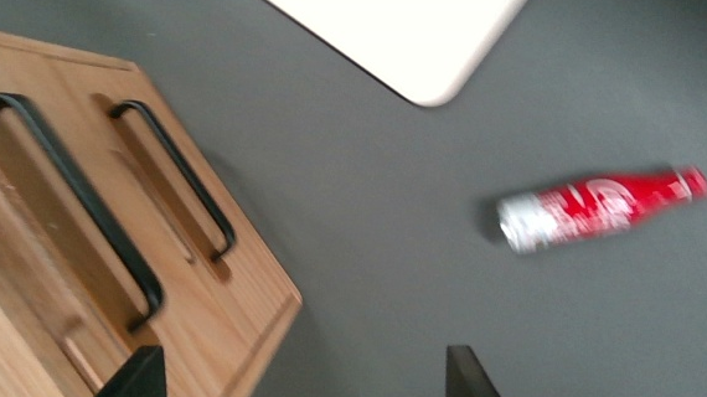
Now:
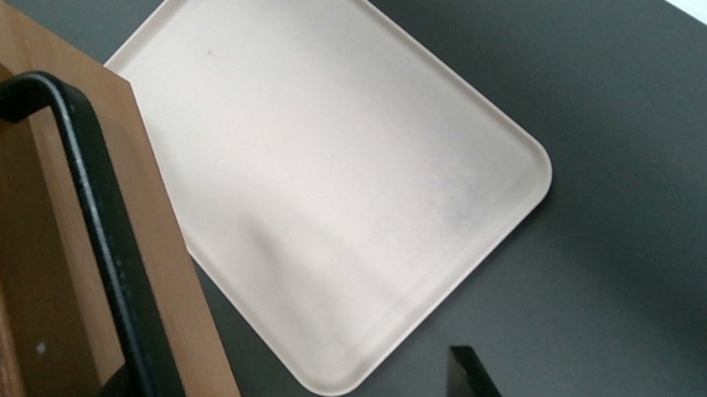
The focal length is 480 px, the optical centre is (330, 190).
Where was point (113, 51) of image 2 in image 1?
out of view
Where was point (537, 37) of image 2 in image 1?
out of view
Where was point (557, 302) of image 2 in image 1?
[601, 3]
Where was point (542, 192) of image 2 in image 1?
out of view
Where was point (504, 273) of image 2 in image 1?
out of view
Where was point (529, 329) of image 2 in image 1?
[580, 28]
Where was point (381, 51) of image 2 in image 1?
out of view
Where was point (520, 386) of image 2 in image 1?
[575, 72]
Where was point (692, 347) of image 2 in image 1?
[704, 17]
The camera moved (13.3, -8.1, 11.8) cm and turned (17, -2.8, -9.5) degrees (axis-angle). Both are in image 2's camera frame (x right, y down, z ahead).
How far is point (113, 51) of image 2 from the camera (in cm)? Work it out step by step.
Match in image 1: out of view, so can't triangulate
Estimated depth ≈ 47.9 cm
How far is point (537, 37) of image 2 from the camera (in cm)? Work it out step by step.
Match in image 1: out of view, so can't triangulate
Estimated depth ≈ 39.8 cm
